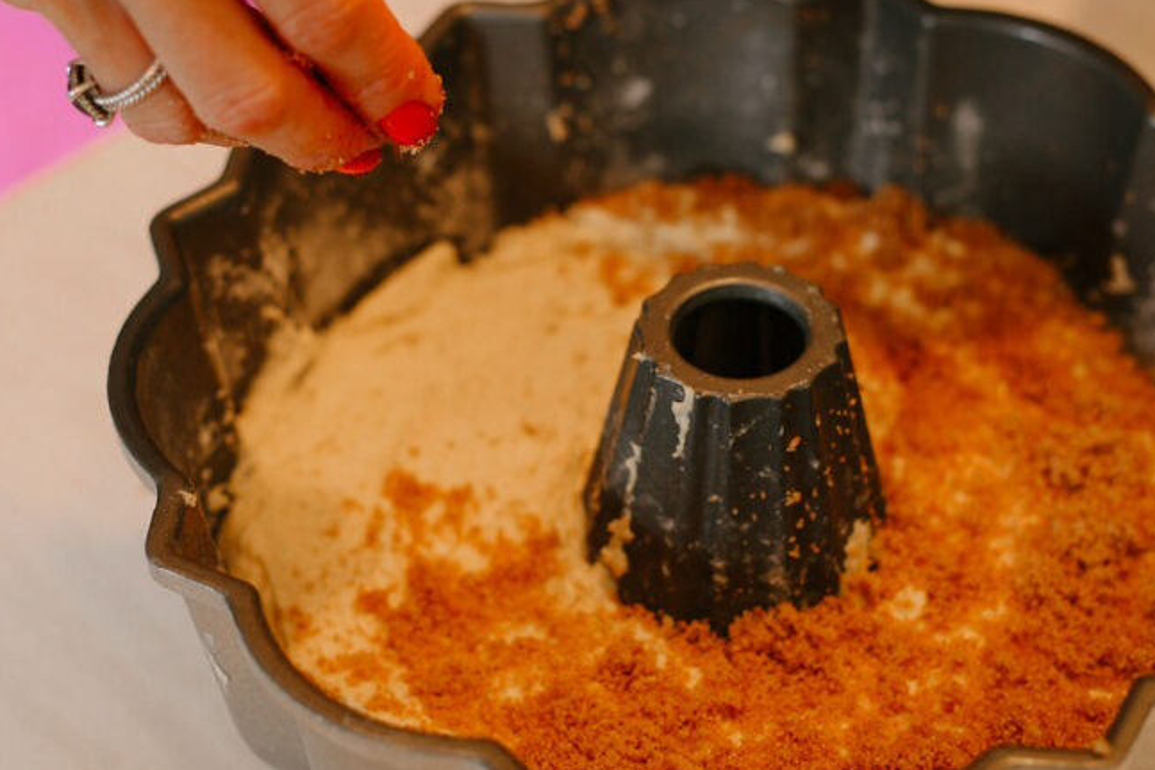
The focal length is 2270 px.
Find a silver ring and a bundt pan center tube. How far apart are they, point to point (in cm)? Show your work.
Silver ring: at (113, 100), depth ≈ 43.6 cm
Bundt pan center tube: at (732, 449), depth ≈ 47.9 cm
Offset across the image ≈ 14.1 cm
Depth offset = 47.9 − 43.6 = 4.3 cm
Straight-line distance = √(offset across the image² + depth offset²) = √(14.1² + 4.3²) = 14.7 cm
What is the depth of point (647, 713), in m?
0.471
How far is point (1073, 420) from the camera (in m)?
0.532
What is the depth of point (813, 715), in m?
0.471
